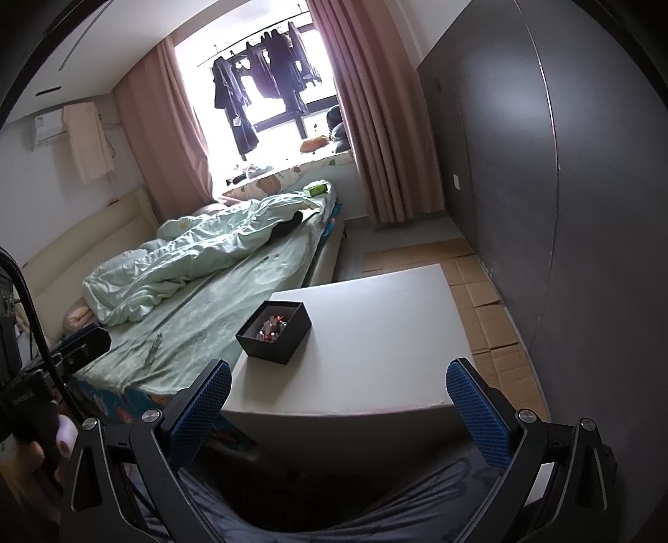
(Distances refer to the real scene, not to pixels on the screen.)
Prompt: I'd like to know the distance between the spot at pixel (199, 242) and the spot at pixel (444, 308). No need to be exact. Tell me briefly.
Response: About 129 cm, straight-line.

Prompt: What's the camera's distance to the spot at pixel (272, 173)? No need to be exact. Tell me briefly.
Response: Around 195 cm.

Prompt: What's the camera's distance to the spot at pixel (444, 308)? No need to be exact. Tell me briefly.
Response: About 45 cm from the camera.

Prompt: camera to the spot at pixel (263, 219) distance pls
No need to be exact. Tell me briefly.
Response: The camera is 108 cm from the spot at pixel (263, 219).

